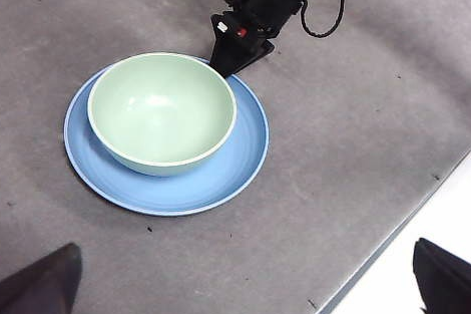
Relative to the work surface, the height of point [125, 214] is zero centimetres.
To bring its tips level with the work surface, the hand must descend twenty-seven centimetres.
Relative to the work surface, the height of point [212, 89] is three centimetres.
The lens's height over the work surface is thirty-eight centimetres.
